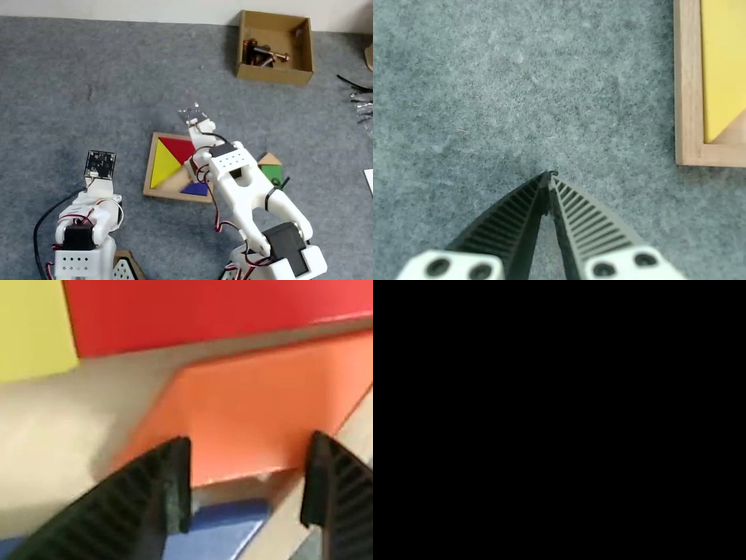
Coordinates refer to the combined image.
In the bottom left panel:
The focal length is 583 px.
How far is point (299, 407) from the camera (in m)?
0.126
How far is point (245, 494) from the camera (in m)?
0.134
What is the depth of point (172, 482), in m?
0.108
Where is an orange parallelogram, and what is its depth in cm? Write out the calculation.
Position in the image: (272, 398)
Opposite edges: (254, 352), (278, 471)
Apparent size = sqrt((278 - 254)^2 + (471 - 352)^2) = 121 px
Real size ≈ 2.7 cm
Distance from the camera = focal length * real size / apparent size = 583 * 2.7 / 121 = 13.0 cm
